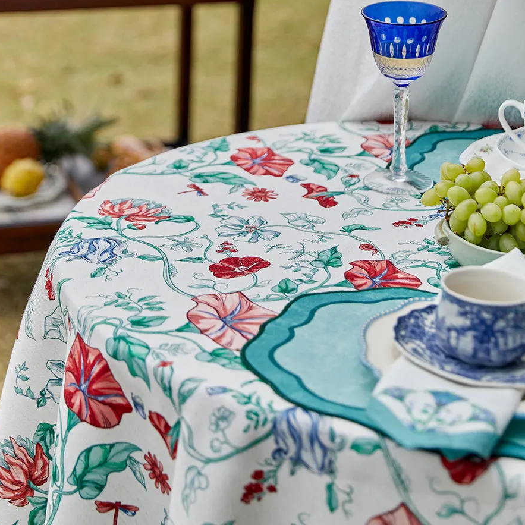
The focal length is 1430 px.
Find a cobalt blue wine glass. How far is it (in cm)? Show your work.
Location: (402, 68)
Edges: (397, 193), (404, 0)
Size in pixels = sqrt((404 - 397)^2 + (193 - 0)^2) = 193 px
Actual size: about 20.1 cm
Distance from the camera = focal length * actual size / size in pixels = 1430 * 20.1 / 193 = 148.9 cm
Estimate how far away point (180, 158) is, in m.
1.62
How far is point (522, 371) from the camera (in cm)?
117.4
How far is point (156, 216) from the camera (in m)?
1.46
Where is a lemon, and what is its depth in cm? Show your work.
Location: (22, 177)
Edges: (0, 188), (43, 166)
Size in pixels = sqrt((43 - 0)^2 + (188 - 166)^2) = 48 px
Actual size: about 8.5 cm
Distance from the camera = focal length * actual size / size in pixels = 1430 * 8.5 / 48 = 253.2 cm
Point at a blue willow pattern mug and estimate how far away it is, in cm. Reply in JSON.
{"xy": [490, 316], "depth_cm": 114.8}
